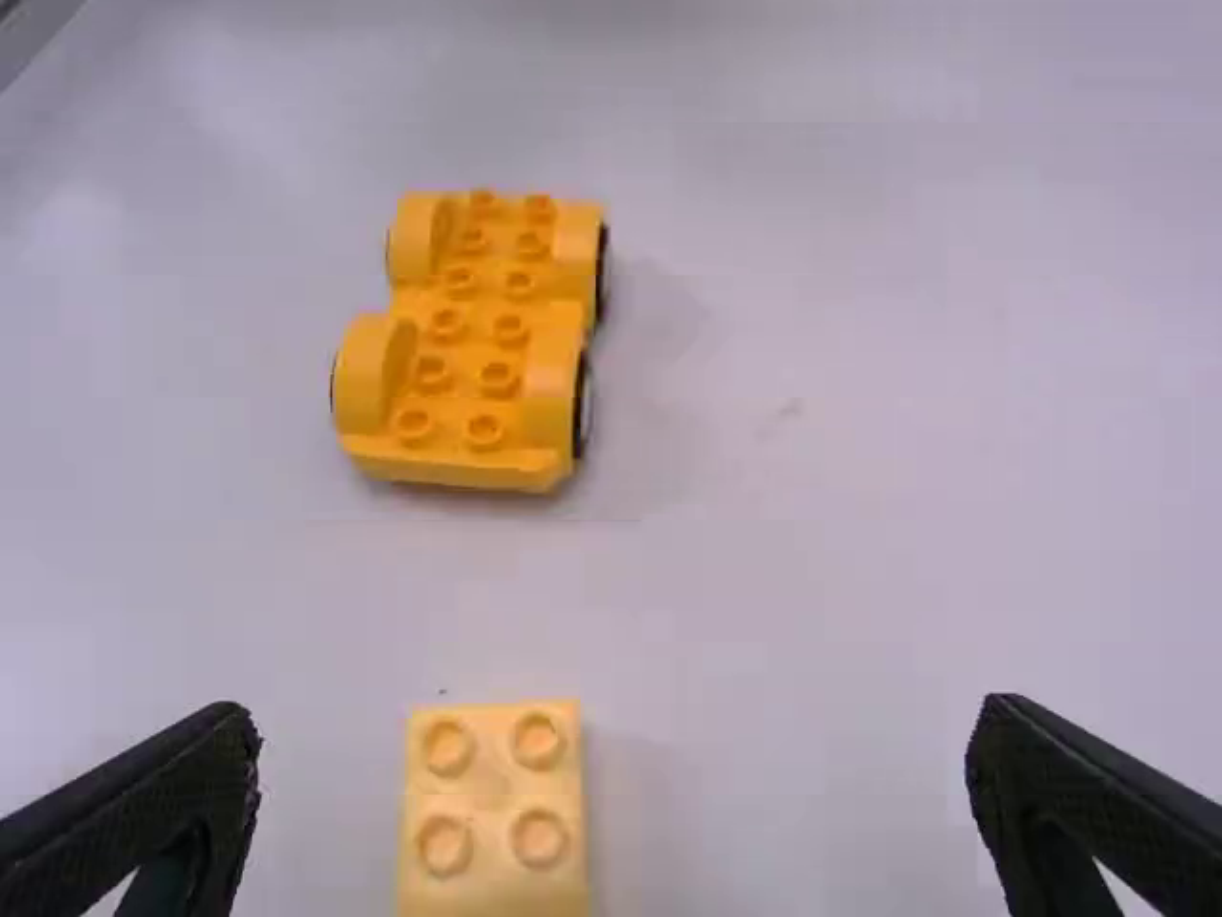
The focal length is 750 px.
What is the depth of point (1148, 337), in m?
0.22
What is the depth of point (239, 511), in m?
0.19
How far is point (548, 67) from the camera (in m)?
0.30
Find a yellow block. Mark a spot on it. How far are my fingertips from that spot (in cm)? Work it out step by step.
Where the fingertips would meet: pixel (618, 742), depth ≈ 9.5 cm
Yellow block: pixel (493, 807), depth ≈ 12.9 cm
Ahead = object depth - fingertip depth = 12.9 - 9.5 = 3.4 cm
Right of the fingertips ≈ -2.1 cm
Down from the fingertips ≈ 2.4 cm
Total distance = √(ahead² + right² + down²) = √(3.4² + (-2.1)² + 2.4²) = 4.7 cm
